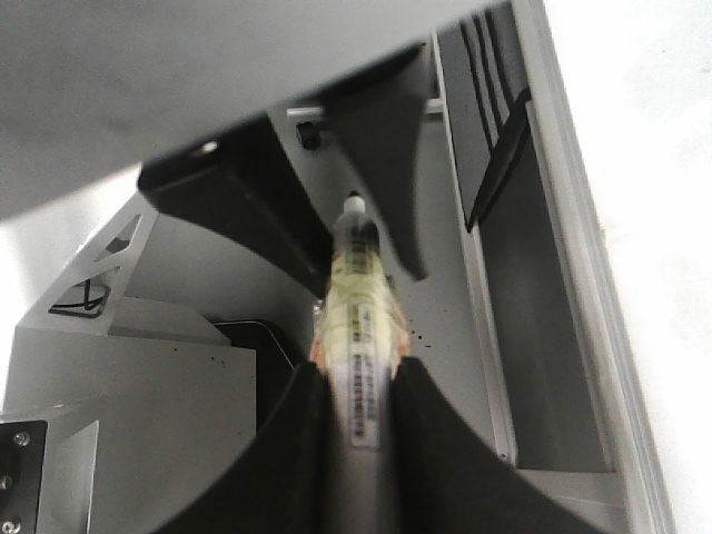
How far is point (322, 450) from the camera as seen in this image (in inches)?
3.60

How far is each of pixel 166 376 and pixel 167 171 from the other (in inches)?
23.81

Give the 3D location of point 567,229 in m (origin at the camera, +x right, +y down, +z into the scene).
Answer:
(0.111, -0.014, 0.294)

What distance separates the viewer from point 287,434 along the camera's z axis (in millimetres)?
84

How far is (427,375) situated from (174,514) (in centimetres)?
63.1

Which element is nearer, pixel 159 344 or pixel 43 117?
pixel 43 117

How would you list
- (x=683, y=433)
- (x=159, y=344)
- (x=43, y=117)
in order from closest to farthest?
(x=43, y=117)
(x=683, y=433)
(x=159, y=344)

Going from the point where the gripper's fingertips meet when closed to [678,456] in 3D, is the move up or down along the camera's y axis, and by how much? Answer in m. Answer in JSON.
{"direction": "down", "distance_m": 0.055}

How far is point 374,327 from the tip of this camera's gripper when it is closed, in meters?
0.016

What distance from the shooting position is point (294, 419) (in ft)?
0.291

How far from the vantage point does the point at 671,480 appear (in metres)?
0.239

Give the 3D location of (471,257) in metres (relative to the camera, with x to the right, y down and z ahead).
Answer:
(0.147, 0.003, 0.722)

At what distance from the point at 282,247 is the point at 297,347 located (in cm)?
102.2

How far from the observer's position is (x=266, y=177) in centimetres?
14.3

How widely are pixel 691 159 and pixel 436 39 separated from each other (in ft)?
2.102

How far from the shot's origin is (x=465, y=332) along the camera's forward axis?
44.19 inches

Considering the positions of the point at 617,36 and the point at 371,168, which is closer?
the point at 371,168

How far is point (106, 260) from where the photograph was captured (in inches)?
19.00

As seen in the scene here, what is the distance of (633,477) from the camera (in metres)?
0.248

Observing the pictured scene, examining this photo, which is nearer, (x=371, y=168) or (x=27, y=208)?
(x=27, y=208)

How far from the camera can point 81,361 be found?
0.538 meters

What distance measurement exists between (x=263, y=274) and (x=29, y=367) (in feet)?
2.398

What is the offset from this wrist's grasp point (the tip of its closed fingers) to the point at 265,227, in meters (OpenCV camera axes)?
(-0.025, -0.039, 0.021)

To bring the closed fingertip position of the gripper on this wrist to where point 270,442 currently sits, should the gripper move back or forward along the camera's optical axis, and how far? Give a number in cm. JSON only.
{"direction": "back", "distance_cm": 3.5}

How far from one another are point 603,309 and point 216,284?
102.2cm

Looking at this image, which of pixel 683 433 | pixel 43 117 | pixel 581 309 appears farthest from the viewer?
pixel 581 309

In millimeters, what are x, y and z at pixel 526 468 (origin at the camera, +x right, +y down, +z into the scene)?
(170, 218, 560)
